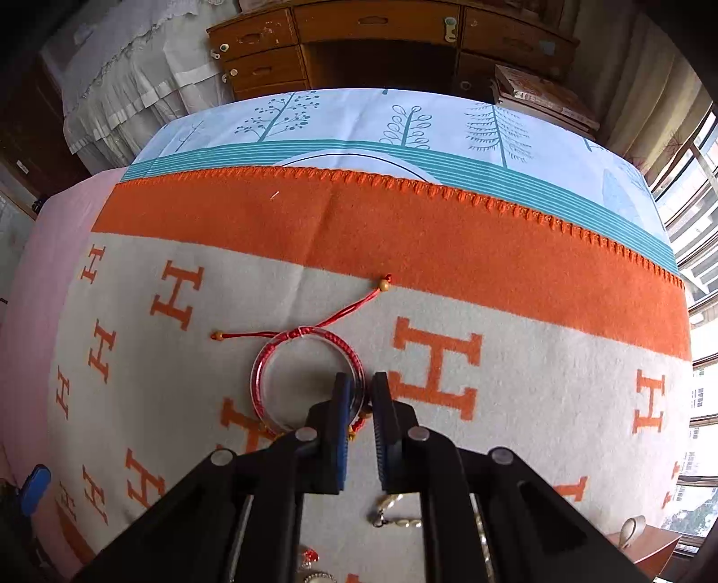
does the camera sit more than 9 inches from the blanket at pixel [516, 422]
True or false?

False.

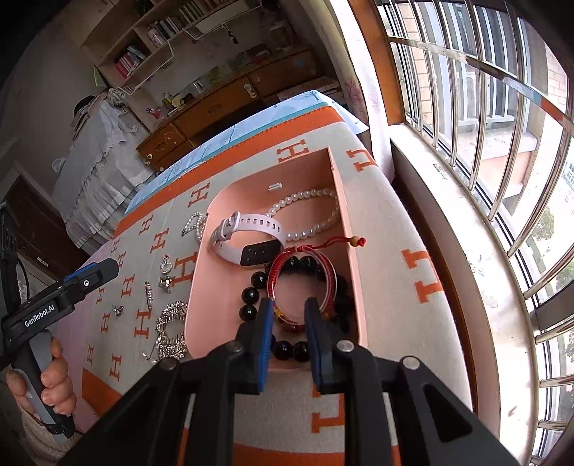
does the camera sit more than 13 inches from the pink tray at pixel [211, 279]
True or false?

False.

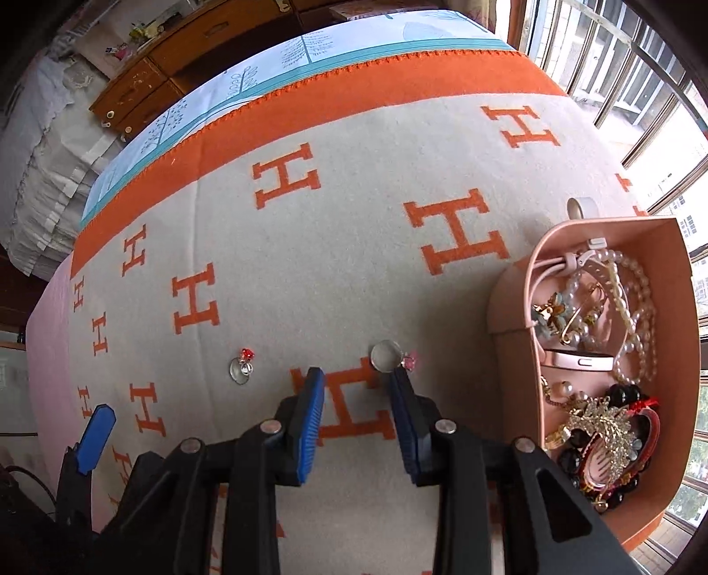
does the camera sit more than 5 inches from pixel [317, 135]
True or false?

True.

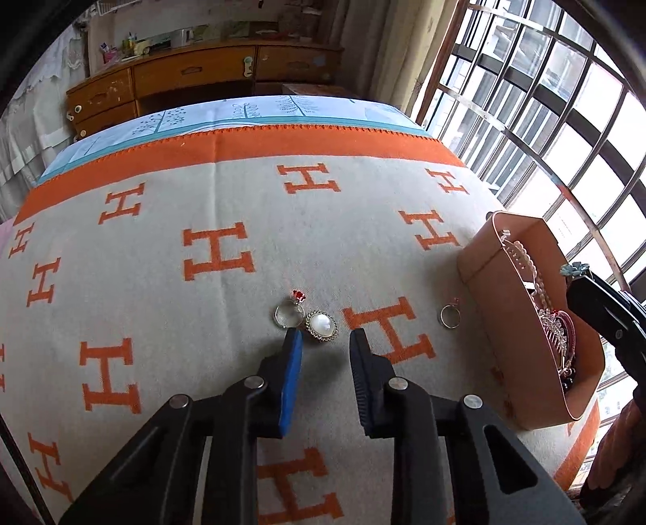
does the camera sit more than 4 inches from pixel [173, 179]
True or false?

True.

